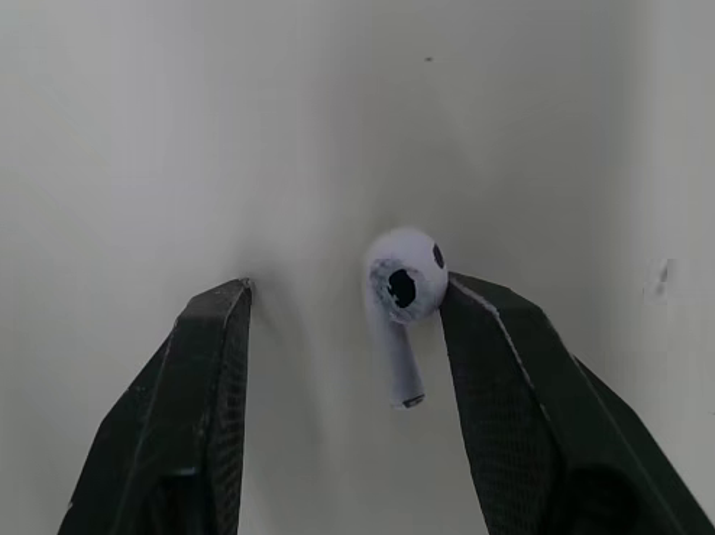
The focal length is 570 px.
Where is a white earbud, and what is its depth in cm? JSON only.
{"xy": [404, 263], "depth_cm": 9.3}
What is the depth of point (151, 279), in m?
0.10
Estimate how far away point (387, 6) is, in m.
0.09
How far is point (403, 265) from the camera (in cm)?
9.3
